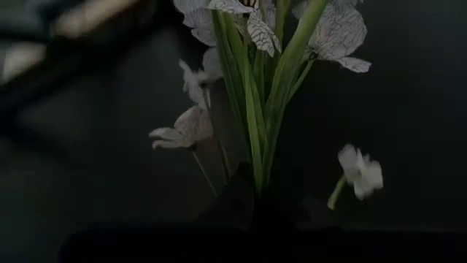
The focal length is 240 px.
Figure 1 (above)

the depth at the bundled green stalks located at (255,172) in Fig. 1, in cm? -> 9
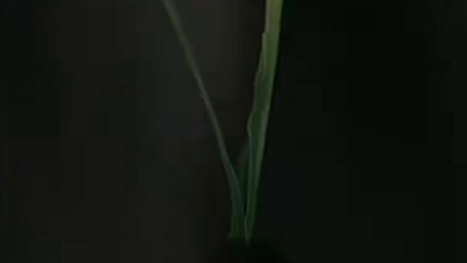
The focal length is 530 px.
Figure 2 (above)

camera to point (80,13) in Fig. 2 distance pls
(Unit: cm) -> 36
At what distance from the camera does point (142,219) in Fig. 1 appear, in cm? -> 23
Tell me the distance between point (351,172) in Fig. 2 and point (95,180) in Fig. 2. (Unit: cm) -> 14
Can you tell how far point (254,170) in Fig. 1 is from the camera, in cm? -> 9
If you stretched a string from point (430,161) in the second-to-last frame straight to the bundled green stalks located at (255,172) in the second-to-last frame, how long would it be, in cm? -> 16
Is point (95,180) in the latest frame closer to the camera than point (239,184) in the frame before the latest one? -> no
